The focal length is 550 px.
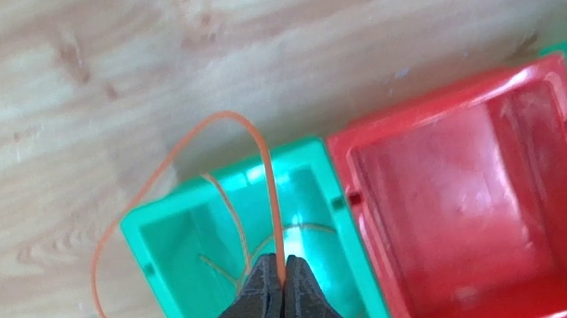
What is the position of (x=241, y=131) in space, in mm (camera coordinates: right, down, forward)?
(-28, -18, 362)

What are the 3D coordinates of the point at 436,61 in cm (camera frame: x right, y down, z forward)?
(9.4, -5.9, 34.2)

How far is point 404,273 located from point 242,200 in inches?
4.81

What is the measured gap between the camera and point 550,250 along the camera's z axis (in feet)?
1.179

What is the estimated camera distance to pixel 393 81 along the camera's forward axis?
0.347 meters

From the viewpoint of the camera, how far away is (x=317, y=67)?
1.144 feet

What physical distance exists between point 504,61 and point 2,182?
345mm

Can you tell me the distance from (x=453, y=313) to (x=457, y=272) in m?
0.028

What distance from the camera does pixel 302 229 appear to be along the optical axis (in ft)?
1.223

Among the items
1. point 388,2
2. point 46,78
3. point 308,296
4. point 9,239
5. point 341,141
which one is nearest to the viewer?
point 308,296

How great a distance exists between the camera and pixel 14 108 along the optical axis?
1.220 feet

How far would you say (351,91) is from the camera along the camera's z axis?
35.1 centimetres

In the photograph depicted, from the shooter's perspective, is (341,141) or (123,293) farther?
(123,293)

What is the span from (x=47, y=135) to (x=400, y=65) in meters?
0.238

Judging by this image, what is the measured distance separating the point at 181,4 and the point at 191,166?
0.340 feet

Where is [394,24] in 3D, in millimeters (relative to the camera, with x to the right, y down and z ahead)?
(67, -81, 339)

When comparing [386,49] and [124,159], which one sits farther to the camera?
[124,159]

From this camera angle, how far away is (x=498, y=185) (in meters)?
0.354

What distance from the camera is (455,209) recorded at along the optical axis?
1.181 ft

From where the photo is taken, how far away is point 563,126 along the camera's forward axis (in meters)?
0.268

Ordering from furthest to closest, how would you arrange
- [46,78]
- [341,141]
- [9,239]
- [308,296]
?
[9,239]
[46,78]
[341,141]
[308,296]

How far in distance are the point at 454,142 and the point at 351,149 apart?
10.2 centimetres

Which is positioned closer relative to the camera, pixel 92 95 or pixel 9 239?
pixel 92 95
